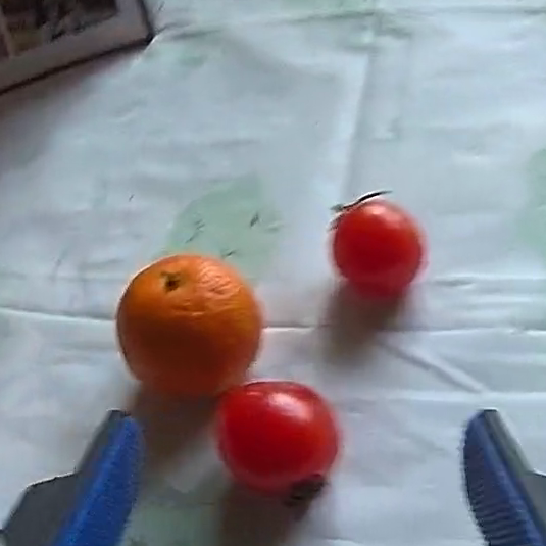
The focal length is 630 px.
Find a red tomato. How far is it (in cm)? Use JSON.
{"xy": [273, 427], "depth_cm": 13.6}
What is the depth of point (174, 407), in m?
0.172
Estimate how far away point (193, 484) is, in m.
0.154
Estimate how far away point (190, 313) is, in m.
0.154
